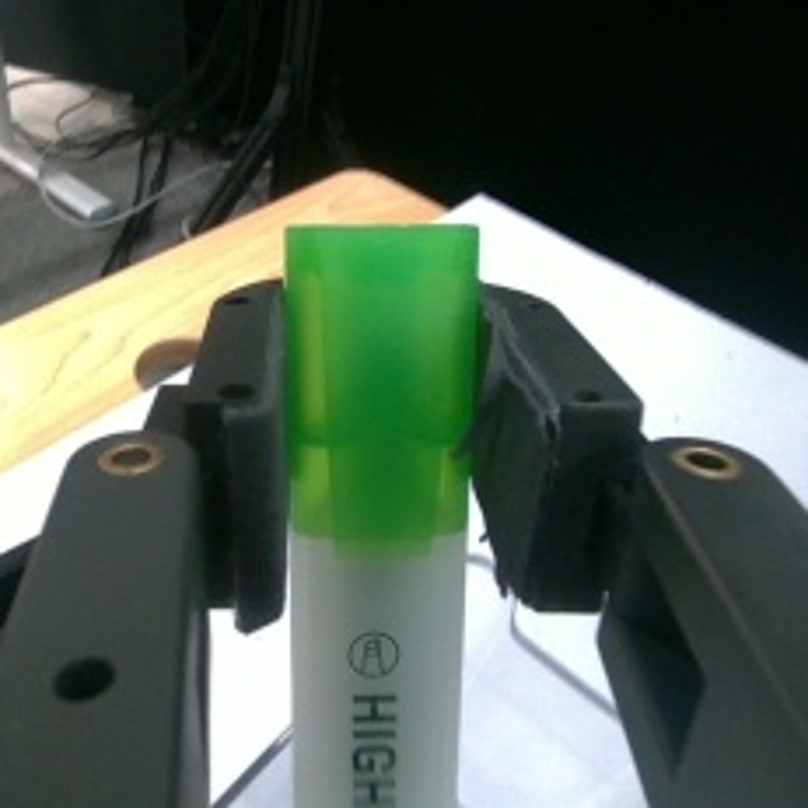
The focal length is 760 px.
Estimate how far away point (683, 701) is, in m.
0.072
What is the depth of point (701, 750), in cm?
6.3
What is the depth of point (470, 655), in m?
0.263
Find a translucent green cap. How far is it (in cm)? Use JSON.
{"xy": [379, 281], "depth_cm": 9.8}
